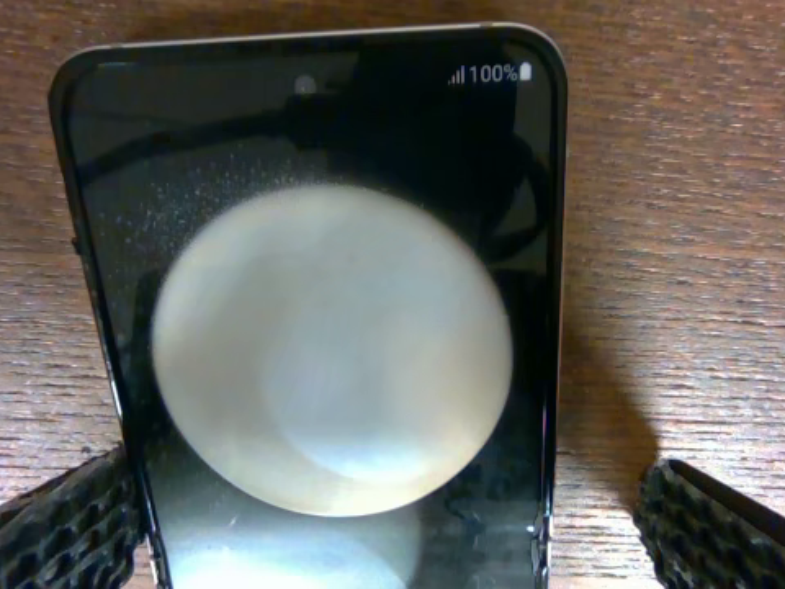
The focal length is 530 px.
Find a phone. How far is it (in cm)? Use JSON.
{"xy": [411, 113], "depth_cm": 8.0}
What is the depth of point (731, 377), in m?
0.096
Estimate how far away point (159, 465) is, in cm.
9.6
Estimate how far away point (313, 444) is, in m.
0.093
